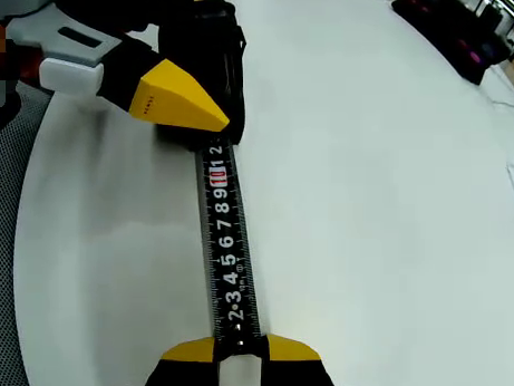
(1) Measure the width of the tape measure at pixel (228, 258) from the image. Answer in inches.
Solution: approximately 0.9 in
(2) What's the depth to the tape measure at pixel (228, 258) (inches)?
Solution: approximately 4.7 in
